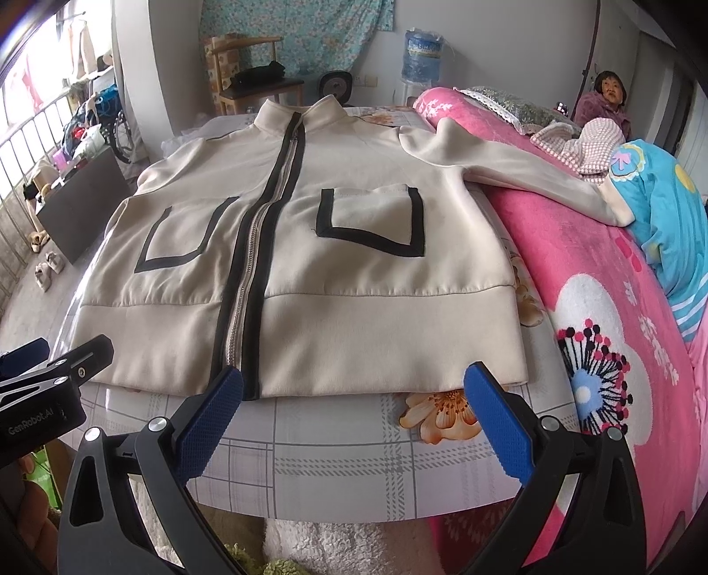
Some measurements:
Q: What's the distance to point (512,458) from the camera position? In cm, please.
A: 6.2 cm.
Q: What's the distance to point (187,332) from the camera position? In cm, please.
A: 20.8 cm.
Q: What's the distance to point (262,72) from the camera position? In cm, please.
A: 106.2 cm.
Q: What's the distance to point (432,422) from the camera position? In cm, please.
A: 18.4 cm.
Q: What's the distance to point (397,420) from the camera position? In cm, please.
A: 18.6 cm.
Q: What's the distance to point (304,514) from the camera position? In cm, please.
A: 14.3 cm.
